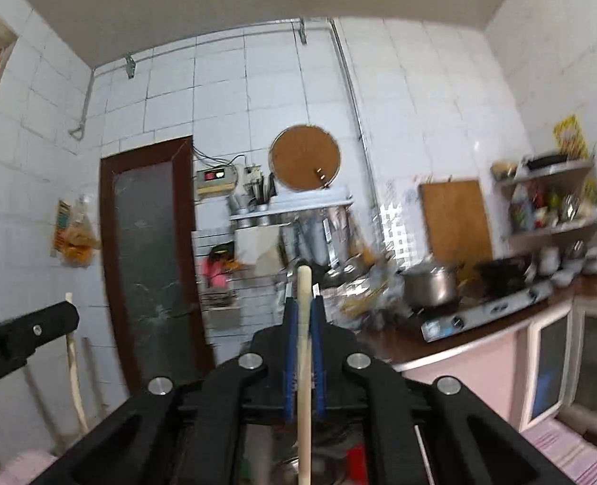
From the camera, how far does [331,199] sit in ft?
4.671

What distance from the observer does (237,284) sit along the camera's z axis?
143.2 cm

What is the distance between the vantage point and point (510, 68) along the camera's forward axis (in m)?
1.470

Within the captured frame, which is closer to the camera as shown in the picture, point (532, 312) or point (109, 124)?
point (532, 312)

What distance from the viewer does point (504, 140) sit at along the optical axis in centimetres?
152.8

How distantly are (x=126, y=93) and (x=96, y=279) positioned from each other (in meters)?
1.213

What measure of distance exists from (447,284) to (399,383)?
110.9 centimetres

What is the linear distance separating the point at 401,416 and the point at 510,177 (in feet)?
6.076

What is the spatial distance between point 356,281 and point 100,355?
1587mm

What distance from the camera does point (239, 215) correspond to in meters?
1.373

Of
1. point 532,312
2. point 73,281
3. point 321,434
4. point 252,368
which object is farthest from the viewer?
point 73,281

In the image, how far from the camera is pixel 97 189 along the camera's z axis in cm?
146.5

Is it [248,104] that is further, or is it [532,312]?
[248,104]

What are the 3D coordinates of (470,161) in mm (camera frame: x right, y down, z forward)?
(1041, -483, 1507)

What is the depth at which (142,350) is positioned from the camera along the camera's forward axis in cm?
143.5

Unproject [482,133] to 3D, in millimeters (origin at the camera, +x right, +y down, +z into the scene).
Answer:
(1197, -696, 1527)

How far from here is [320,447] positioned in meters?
1.076

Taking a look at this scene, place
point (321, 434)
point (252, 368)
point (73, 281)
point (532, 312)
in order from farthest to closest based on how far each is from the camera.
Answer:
point (73, 281) > point (321, 434) > point (532, 312) > point (252, 368)

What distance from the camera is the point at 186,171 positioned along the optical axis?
1479mm

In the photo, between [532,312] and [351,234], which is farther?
[351,234]

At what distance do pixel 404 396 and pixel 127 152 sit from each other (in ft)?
6.141

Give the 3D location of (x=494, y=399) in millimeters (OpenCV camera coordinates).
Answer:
(833, 687, 914)

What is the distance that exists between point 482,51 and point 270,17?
1.643m
